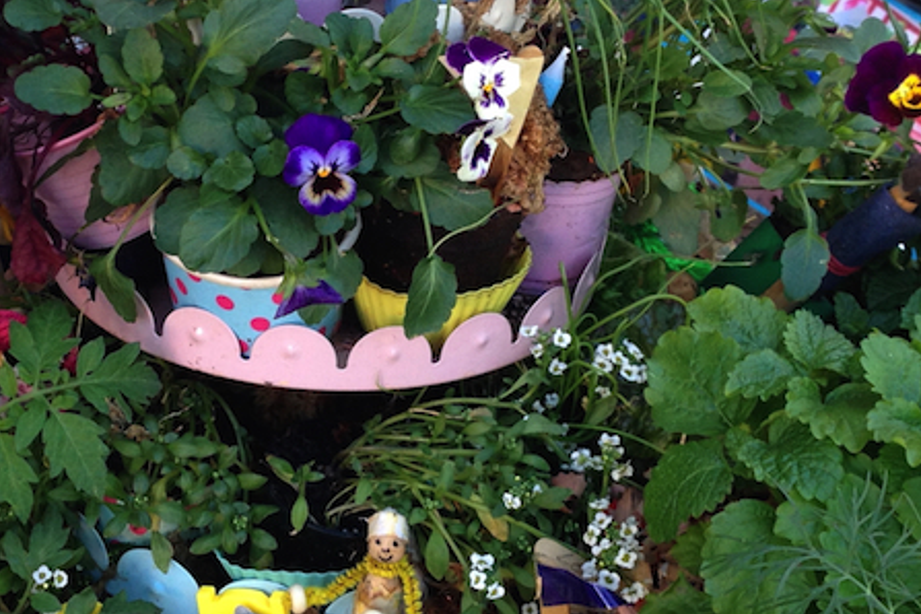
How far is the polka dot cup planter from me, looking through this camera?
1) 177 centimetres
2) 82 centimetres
2) 82 centimetres
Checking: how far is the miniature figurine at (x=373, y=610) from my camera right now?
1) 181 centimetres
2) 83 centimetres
2) 83 centimetres
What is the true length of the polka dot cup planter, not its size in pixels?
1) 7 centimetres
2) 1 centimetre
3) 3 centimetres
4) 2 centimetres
1) 7 centimetres
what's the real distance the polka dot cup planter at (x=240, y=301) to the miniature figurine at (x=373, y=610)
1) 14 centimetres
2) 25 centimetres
1) 14 centimetres
